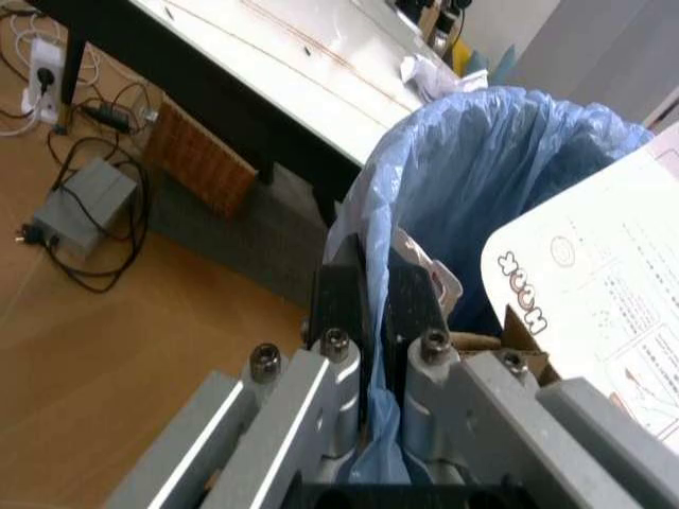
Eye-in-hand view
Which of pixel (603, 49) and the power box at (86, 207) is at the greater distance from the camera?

pixel (603, 49)

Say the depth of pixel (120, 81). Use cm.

approximately 128.9 cm

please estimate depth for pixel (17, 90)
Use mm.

approximately 1046 mm

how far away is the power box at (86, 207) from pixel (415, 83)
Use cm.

approximately 89.7 cm

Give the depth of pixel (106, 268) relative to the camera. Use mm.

approximately 937 mm

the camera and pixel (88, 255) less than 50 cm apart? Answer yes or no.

no

